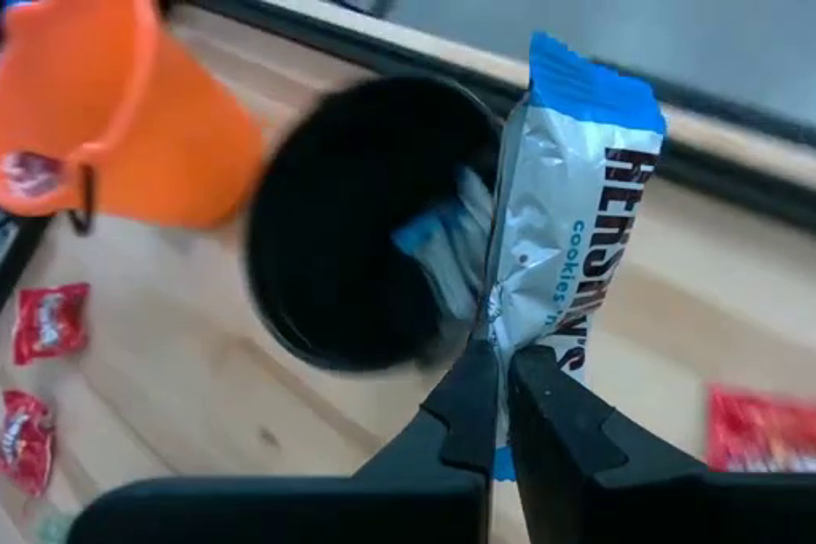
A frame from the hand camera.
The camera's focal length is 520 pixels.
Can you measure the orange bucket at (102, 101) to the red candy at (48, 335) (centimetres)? Just about 21.2 centimetres.
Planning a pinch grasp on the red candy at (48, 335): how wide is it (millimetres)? My estimate is 62 millimetres.
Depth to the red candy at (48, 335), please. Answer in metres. The red candy at (48, 335) sits about 0.454 metres away.
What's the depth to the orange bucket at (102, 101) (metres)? About 0.411 metres.
